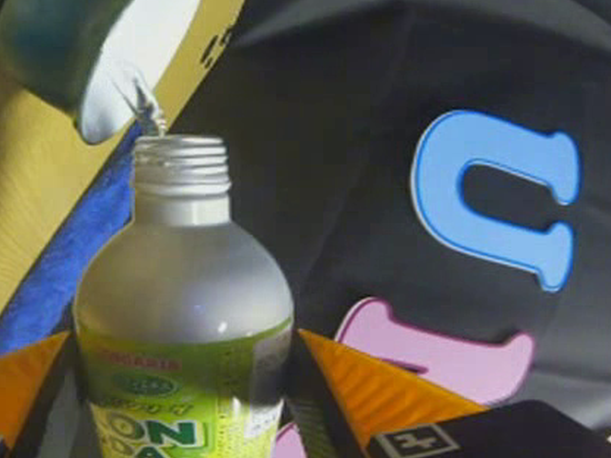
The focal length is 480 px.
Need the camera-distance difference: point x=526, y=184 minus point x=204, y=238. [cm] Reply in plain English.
It's 53.6 centimetres deeper.
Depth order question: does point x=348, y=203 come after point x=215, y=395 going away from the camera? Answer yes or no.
Yes
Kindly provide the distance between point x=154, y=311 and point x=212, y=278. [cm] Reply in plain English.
1.7 centimetres or so.
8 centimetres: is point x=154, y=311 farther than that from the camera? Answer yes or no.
Yes
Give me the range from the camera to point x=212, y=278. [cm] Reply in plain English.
It's 11.2 centimetres away.
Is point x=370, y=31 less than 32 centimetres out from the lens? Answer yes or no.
No
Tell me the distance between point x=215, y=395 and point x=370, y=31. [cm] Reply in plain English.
Around 70.8 centimetres.
